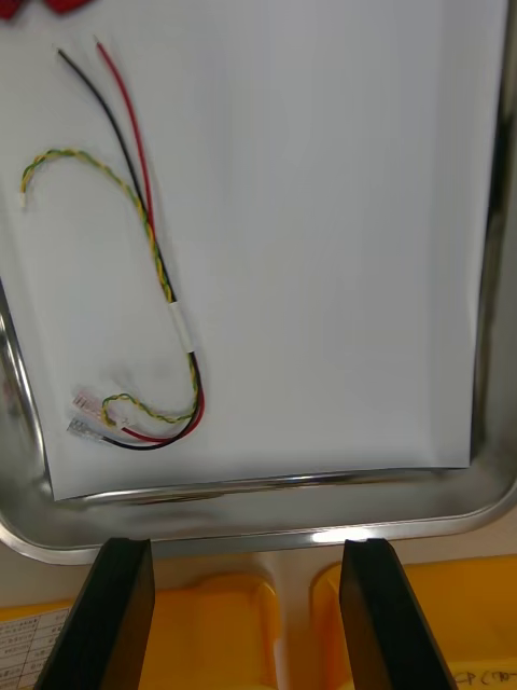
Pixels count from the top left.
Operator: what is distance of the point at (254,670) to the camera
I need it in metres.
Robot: About 0.195 m from the camera.
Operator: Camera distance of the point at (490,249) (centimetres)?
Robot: 18.4 cm, roughly.
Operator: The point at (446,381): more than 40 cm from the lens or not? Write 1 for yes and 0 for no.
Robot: 0
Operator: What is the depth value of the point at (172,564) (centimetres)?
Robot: Maybe 24.4 cm.
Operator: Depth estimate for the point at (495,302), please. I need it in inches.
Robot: 7.4 in from the camera.
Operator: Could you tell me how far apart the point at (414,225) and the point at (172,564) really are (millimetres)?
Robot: Just about 220 mm.
